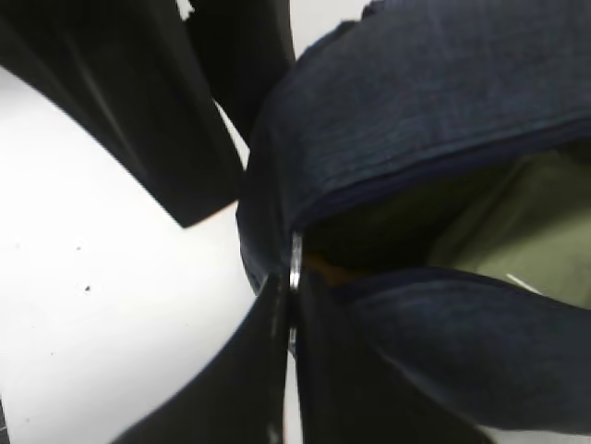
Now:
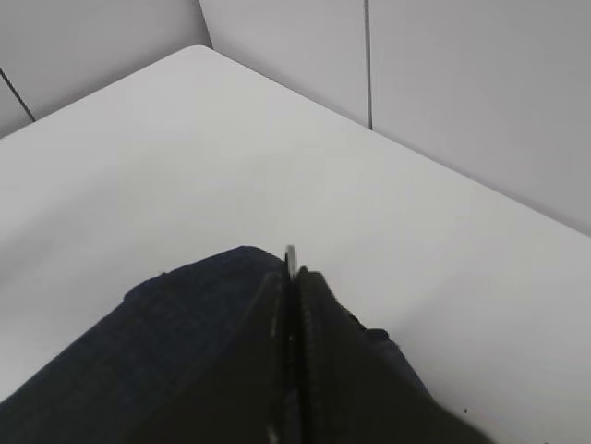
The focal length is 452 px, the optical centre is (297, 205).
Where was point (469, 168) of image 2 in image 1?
out of view
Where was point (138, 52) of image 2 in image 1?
out of view
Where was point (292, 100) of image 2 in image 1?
out of view
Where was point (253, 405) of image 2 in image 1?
on the gripper
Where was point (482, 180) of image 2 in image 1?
out of view
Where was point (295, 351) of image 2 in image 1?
on the gripper
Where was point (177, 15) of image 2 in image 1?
out of view
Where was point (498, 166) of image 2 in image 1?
out of view
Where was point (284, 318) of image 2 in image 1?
on the gripper
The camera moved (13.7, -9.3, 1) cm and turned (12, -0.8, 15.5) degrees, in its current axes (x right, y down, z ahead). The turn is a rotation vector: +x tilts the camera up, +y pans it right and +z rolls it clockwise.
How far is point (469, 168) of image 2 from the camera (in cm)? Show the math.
Match in image 1: out of view, so can't triangulate
Depth ≈ 45.4 cm
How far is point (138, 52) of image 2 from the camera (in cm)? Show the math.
Match in image 1: out of view, so can't triangulate
Depth ≈ 81.8 cm
